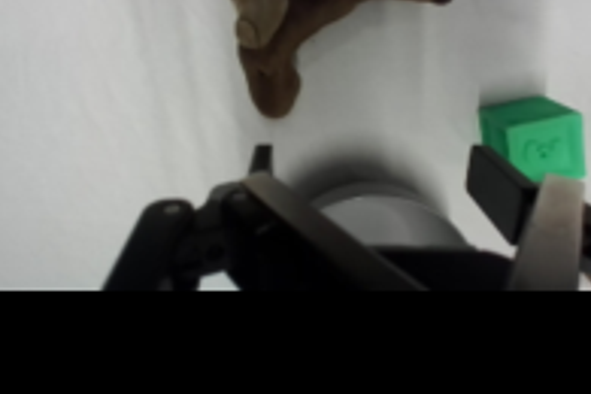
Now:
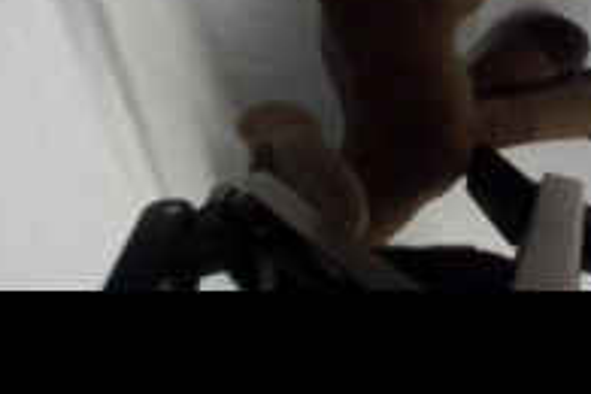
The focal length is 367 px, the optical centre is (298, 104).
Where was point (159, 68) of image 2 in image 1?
out of view
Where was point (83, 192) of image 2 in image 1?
[118, 4]
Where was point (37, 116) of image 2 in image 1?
out of view
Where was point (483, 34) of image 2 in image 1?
out of view
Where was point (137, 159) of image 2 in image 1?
out of view
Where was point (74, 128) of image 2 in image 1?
out of view
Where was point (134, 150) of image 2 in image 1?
out of view
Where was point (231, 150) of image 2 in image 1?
out of view
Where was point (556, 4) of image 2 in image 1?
out of view
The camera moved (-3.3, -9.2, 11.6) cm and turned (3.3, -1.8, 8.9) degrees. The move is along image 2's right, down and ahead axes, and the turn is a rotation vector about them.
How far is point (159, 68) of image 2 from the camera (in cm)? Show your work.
Same point in image 1: out of view, so can't triangulate
Depth by eye: about 18.9 cm
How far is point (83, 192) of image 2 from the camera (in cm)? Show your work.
Same point in image 1: (118, 4)
Lens distortion: small
With the camera's turn undone = (118, 4) rotated by (-3.3, 1.8, -8.9) degrees = (123, 55)
Disparity in y = 55 - 192 = -137 px
Pixels from centre = 55 - 104 = -49 px
Depth = (focal length * move down - pixels from centre * move ahead) / disparity = (367 * (-9.2) - (-49) * 11.6) / (-137) = (-3376.4 - (-568.4)) / (-137) = -2808 / (-137) = 20.5 cm
